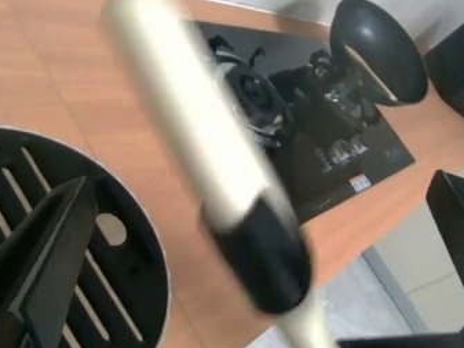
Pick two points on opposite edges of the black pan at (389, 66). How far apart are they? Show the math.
Real size ≈ 32.1 cm
Edges: (336, 10), (420, 100)
Size in the image = sqrt((420 - 336)^2 + (100 - 10)^2) = 123 px
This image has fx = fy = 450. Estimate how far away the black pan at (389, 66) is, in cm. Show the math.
Depth = focal length * real size / size in the image = 450 * 32.1 / 123 = 117.4 cm
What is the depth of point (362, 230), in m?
0.895
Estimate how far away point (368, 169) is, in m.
1.025
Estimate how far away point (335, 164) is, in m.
0.924
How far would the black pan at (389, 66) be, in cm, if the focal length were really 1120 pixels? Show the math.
Depth = focal length * real size / size in the image = 1120 * 32.1 / 123 = 292.3 cm
